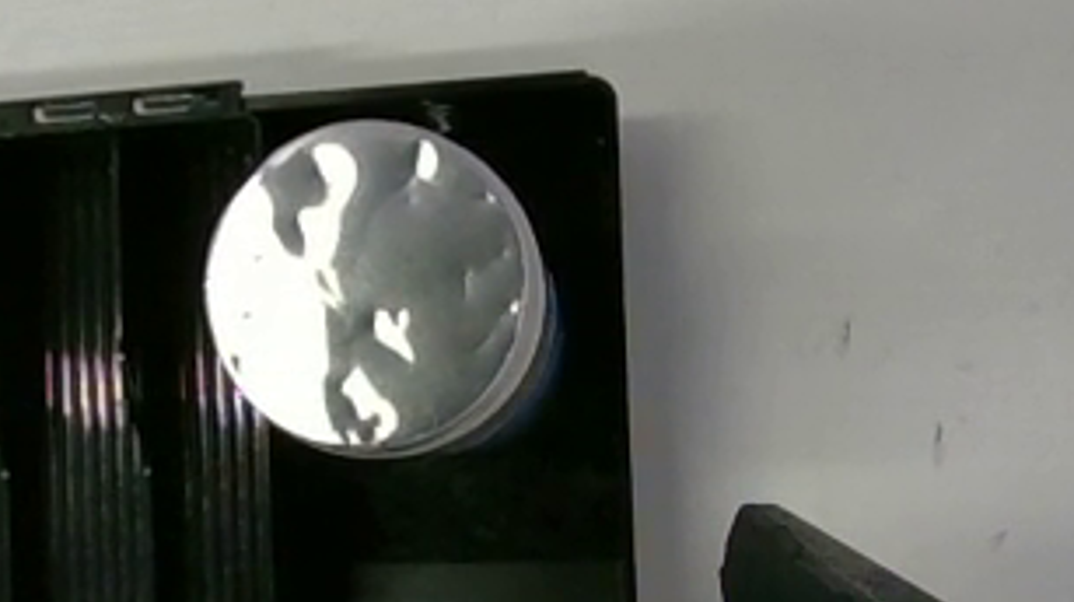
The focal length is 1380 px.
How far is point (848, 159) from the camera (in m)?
0.371
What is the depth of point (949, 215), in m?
0.366
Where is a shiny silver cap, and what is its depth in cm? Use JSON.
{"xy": [383, 320], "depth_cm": 23.4}
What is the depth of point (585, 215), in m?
0.349
